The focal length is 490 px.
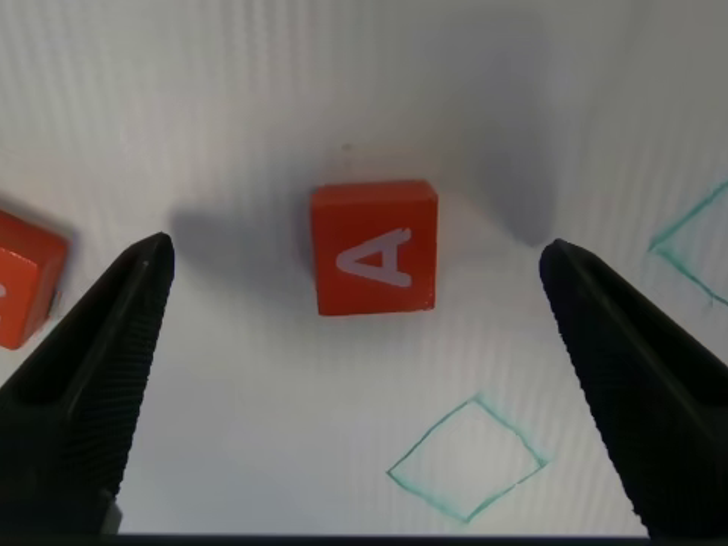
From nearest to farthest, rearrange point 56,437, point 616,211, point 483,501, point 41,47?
point 56,437 → point 41,47 → point 616,211 → point 483,501

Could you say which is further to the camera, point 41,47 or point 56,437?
point 41,47

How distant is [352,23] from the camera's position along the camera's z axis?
0.356ft

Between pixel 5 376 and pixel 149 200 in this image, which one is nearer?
pixel 149 200

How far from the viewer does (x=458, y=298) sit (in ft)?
0.460

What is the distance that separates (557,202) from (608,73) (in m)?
0.031

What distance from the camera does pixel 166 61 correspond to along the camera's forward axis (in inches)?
4.27

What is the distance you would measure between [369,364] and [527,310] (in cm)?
4.8

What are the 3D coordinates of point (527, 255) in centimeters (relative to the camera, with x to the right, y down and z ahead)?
(4.3, -0.5, 13.6)

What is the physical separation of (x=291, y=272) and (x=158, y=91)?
0.056 meters

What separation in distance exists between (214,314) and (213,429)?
1.74 inches

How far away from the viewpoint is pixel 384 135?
11.9cm

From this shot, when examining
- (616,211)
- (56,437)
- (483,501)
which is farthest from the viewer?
(483,501)

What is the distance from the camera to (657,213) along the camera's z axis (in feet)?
0.437

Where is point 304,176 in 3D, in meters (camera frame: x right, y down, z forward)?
(-0.015, -0.024, 0.122)

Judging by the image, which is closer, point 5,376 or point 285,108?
point 285,108

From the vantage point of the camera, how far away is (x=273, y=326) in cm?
14.1

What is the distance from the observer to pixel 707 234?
0.137 metres

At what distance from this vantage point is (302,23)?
0.108 metres

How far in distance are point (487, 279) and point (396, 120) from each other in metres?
0.051

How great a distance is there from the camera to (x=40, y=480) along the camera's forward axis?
61 mm

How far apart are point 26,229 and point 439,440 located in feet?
0.451

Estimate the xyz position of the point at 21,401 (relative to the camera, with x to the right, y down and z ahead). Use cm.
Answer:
(-5.3, 2.0, 7.1)
